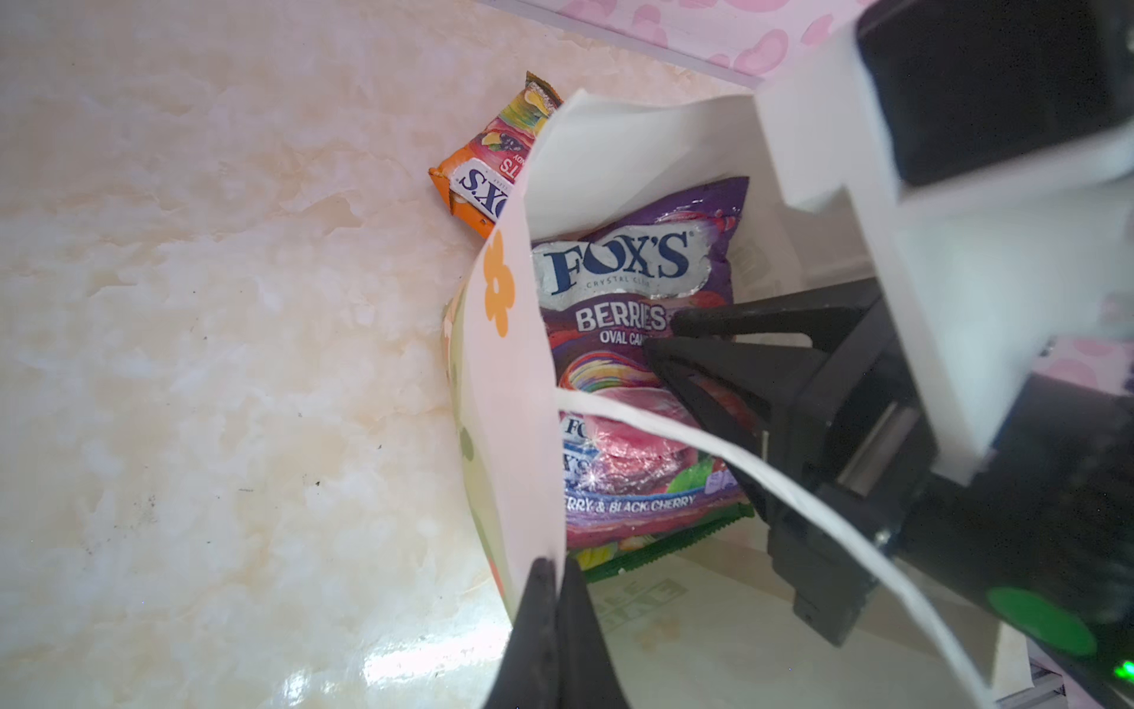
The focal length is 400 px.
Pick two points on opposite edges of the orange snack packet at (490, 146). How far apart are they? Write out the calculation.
Physical size ≈ 14.4 cm
Edges: (452, 214), (532, 74)
Size in pixels = √((532 − 452)² + (214 − 74)²) = 161 px
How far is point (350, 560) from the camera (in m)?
0.285
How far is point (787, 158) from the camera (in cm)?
7.8
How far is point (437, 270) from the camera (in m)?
0.330
